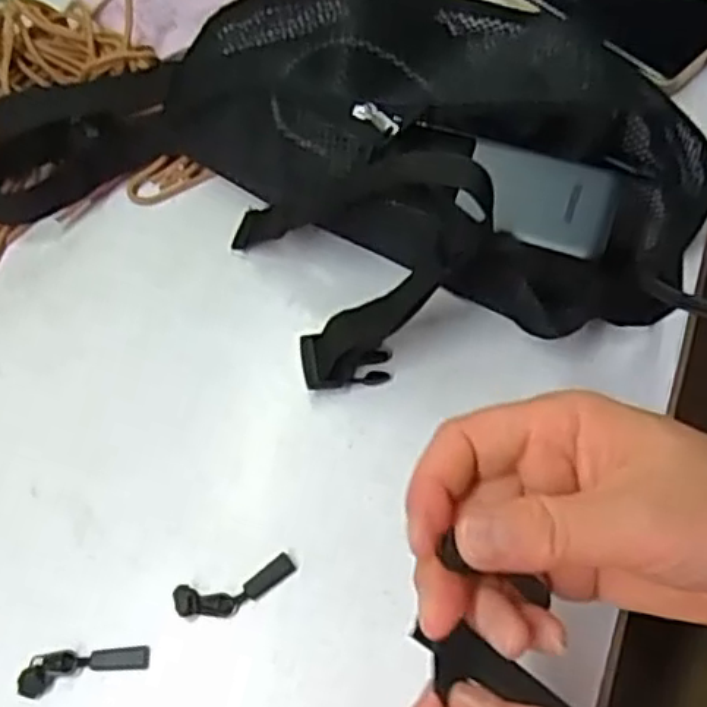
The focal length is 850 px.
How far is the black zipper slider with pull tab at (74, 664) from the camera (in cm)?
36.5
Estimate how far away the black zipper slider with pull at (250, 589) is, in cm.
37.5
